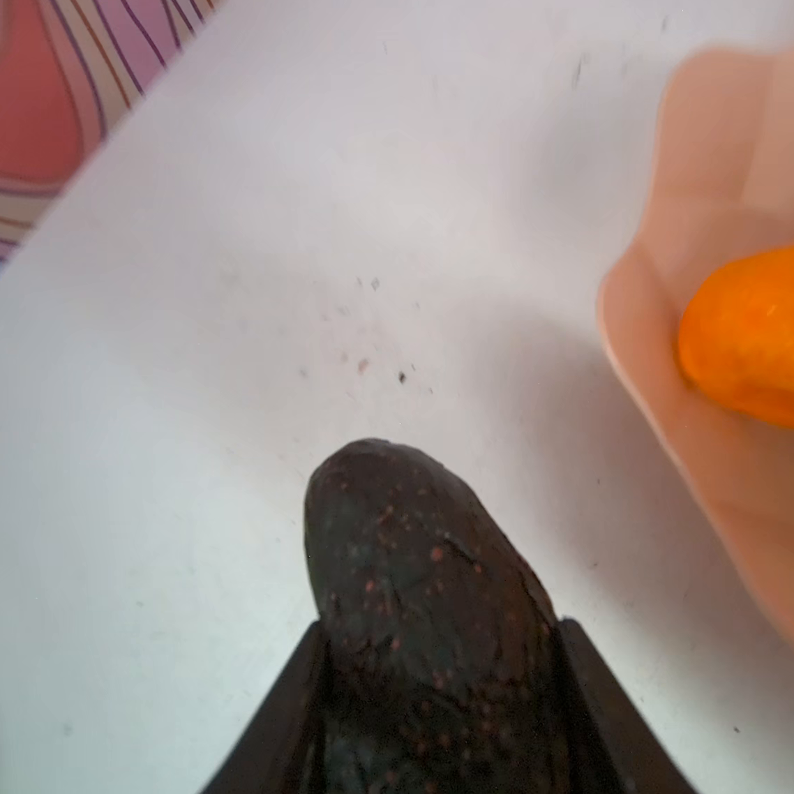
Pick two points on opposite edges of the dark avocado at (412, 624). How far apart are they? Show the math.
Actual size: about 4.4 cm
Opposite edges: (326, 632), (553, 611)
Apparent size = sqrt((553 - 326)^2 + (632 - 611)^2) = 228 px
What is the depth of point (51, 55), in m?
0.375
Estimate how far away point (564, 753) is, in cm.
7.6
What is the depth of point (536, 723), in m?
0.081
